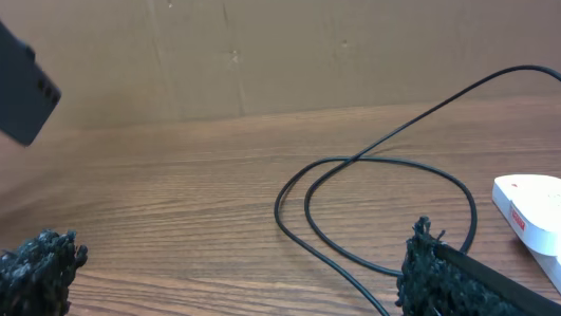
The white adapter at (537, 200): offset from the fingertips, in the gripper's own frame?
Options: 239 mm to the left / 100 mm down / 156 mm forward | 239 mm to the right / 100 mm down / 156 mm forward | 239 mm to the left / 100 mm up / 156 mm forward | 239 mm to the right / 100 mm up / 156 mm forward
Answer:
239 mm to the right / 100 mm down / 156 mm forward
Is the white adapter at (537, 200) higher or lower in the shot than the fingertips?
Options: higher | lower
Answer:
higher
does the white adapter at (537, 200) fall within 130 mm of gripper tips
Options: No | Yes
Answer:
No
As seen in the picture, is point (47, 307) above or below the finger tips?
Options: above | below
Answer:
below
